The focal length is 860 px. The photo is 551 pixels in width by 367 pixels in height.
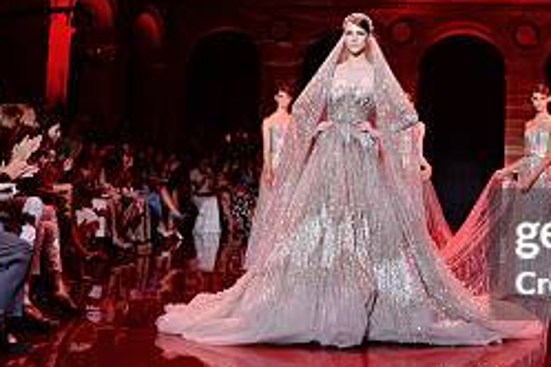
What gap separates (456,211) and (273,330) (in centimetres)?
1380

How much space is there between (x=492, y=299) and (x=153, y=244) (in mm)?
6795

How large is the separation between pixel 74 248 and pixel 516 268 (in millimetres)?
4455

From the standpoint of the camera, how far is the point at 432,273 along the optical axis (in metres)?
5.58

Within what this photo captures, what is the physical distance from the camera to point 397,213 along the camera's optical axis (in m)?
5.52

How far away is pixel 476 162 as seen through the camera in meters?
18.5

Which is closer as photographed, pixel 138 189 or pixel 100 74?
pixel 138 189

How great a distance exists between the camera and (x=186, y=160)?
15476 mm

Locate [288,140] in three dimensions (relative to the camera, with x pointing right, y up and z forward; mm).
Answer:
(96, 297, 5865)

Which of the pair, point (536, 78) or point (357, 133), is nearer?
point (357, 133)

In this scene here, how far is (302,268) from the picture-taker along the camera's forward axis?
5.45 metres

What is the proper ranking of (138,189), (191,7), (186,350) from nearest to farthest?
1. (186,350)
2. (138,189)
3. (191,7)

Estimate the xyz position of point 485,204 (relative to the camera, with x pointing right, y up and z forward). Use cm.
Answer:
(176, -18, 707)

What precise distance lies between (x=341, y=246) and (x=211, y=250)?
7.42m

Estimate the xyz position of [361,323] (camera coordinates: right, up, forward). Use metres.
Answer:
(0.54, -0.86, 5.36)

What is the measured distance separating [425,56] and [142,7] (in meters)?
6.04

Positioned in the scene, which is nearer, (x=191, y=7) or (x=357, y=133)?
(x=357, y=133)

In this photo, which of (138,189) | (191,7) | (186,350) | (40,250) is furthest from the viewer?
(191,7)

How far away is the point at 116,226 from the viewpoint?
11.5 metres

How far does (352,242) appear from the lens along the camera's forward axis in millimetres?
5406

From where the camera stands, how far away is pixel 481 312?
5762mm

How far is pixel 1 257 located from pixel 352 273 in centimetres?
221

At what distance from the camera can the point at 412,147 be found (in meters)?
5.76
